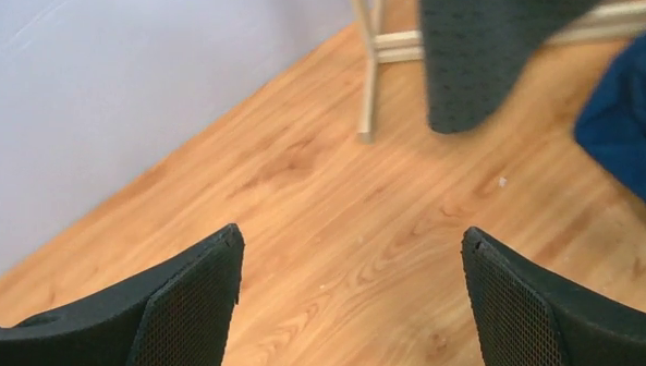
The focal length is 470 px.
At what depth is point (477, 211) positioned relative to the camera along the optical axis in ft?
1.606

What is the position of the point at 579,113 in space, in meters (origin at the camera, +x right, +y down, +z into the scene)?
(0.290, -0.078, 0.512)

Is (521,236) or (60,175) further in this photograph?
(60,175)

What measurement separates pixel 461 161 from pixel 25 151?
0.500 metres

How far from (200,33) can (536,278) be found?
22.31 inches

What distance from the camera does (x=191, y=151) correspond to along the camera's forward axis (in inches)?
25.94

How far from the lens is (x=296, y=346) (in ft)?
1.554

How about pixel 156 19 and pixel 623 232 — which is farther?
pixel 156 19

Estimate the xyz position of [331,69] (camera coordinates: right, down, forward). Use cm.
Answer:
(1.3, -16.1, 66.4)

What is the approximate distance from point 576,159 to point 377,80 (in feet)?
0.873

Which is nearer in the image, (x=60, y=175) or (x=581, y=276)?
(x=581, y=276)

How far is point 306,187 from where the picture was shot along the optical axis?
571 millimetres

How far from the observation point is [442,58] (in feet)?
1.375

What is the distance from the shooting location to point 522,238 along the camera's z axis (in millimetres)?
460

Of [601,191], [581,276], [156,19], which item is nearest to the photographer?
[581,276]

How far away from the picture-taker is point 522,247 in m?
0.455

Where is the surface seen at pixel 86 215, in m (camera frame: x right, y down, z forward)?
(-0.319, 0.043, 0.655)

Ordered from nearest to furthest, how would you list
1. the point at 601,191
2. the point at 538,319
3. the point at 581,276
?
the point at 538,319, the point at 581,276, the point at 601,191

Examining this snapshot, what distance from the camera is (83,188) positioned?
24.79 inches

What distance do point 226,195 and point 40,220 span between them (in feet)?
0.803

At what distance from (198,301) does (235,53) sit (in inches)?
22.31

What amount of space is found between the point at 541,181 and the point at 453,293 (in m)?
0.155

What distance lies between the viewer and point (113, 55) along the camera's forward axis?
21.38 inches
